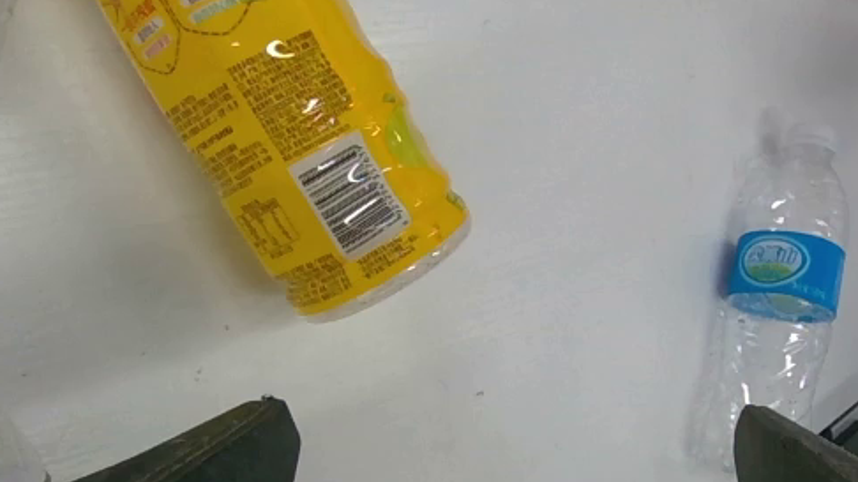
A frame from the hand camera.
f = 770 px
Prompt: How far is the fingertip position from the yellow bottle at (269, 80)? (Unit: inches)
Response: The gap is 4.9 inches.

